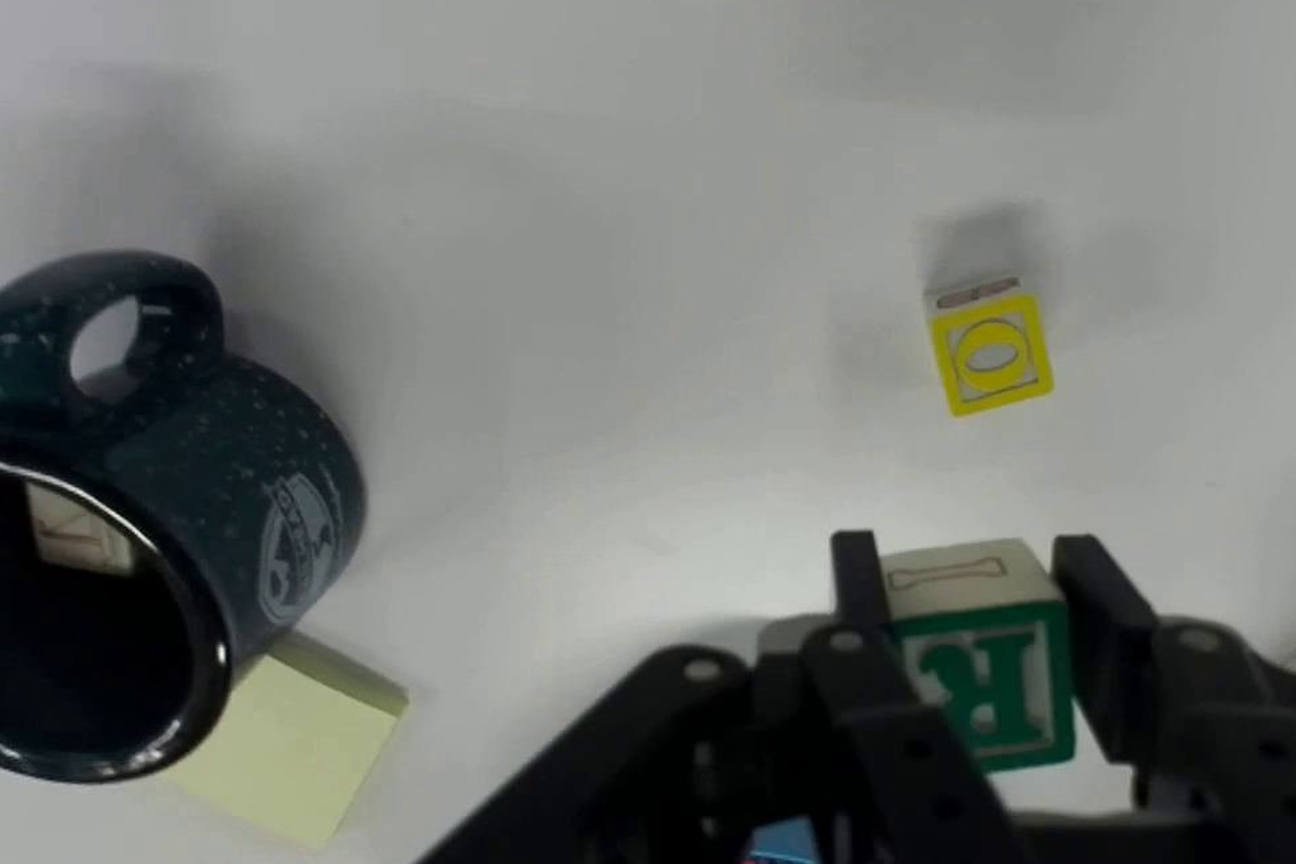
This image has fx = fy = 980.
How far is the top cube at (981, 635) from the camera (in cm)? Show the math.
True size ≈ 4.0 cm
Edges: (968, 544), (1001, 771)
Size in pixels = √((1001 - 968)² + (771 - 544)²) = 229 px
Depth = focal length · true size / size in pixels = 980 · 4.0 / 229 = 17.1 cm
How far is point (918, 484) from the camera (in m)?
0.33
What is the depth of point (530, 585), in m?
0.35
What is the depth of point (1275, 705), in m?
0.11
